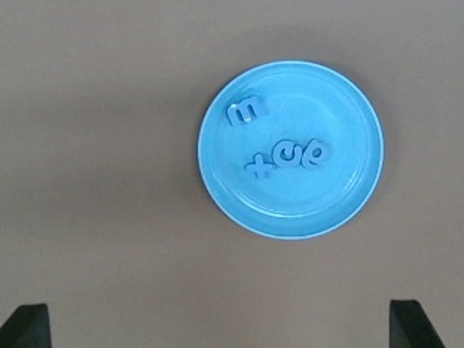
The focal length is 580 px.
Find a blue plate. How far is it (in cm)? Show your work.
Position in the image: (292, 136)
Edge pixels: (198, 150), (382, 150)
Apparent span = 382 - 198 = 184 px
Physical span ≈ 19.7 cm
Depth = focal length * physical span / apparent span = 580 * 19.7 / 184 = 62.1 cm
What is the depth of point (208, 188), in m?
0.623
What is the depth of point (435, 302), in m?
0.667
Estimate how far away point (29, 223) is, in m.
0.667
